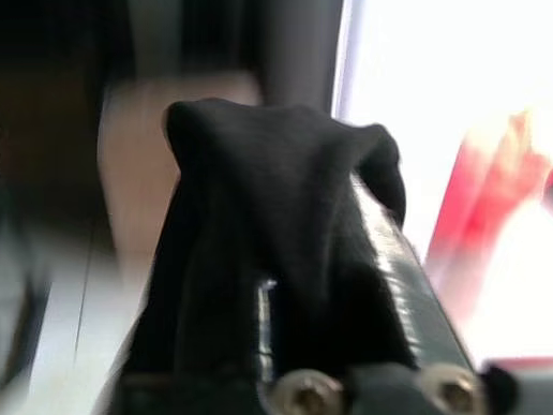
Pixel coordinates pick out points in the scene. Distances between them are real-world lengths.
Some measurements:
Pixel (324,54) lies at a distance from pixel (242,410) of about 37 inches.
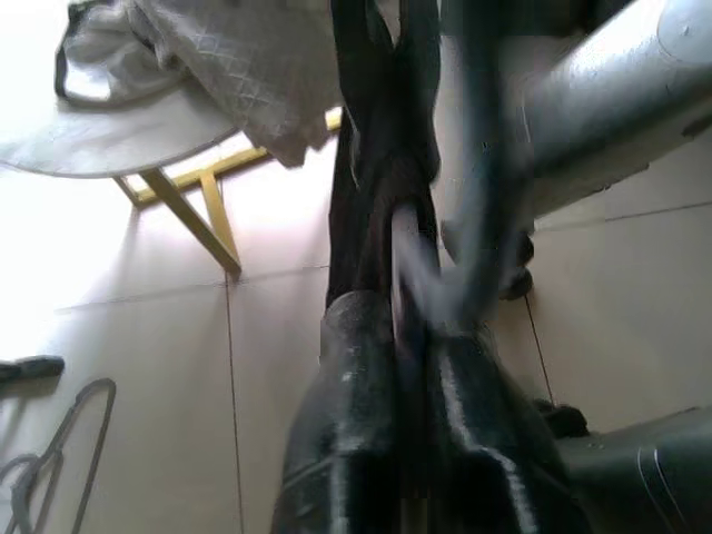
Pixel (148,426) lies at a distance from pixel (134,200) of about 18 inches.
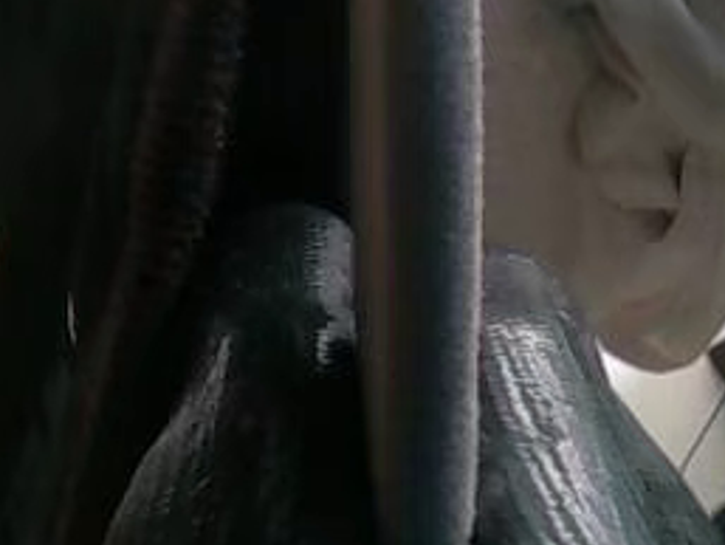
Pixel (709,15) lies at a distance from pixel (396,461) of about 17 inches.
